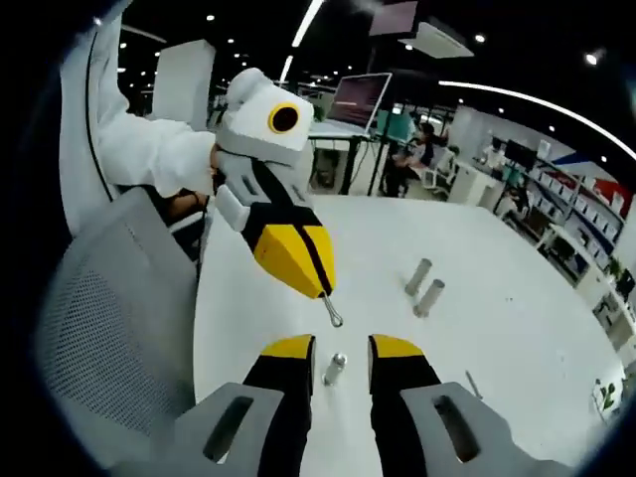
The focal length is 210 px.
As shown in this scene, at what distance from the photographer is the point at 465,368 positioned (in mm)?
215

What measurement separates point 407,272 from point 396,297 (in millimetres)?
77

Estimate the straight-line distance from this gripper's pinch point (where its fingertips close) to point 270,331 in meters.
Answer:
0.15

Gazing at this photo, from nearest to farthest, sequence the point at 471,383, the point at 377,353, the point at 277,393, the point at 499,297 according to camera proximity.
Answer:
1. the point at 277,393
2. the point at 377,353
3. the point at 471,383
4. the point at 499,297

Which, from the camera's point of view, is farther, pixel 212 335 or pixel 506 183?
pixel 506 183

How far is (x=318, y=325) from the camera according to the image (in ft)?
0.85

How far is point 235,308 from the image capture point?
0.839 feet

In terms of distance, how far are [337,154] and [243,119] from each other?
257.9 centimetres

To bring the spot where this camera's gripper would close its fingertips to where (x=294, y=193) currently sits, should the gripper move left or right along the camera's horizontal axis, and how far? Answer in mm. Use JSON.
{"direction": "left", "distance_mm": 33}

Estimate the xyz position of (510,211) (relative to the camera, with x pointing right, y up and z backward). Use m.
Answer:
(3.520, 0.638, -3.001)

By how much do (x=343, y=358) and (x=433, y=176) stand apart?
8.598 ft

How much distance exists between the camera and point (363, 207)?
0.58 metres

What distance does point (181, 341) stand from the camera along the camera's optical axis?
0.651ft

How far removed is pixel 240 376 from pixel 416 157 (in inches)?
101.53

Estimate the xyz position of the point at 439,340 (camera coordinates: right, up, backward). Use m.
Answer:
(0.160, -0.141, -0.257)

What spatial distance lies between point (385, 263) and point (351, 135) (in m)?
0.43

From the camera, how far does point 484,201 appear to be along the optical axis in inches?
116.87

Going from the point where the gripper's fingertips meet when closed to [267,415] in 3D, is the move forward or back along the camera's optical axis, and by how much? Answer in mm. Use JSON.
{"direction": "back", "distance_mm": 80}

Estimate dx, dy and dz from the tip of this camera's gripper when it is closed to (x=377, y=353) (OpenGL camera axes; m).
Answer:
(0.017, 0.012, 0.040)

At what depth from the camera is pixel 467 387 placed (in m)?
0.19

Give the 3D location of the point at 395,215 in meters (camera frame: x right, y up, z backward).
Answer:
(0.182, 0.080, -0.573)

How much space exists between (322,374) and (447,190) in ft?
11.93

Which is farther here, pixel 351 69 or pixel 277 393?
pixel 351 69

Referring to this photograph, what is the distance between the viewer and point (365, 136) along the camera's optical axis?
0.61 meters

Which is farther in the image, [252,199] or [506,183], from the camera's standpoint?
[506,183]

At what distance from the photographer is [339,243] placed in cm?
41.6

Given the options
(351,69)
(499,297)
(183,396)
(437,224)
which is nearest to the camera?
(183,396)
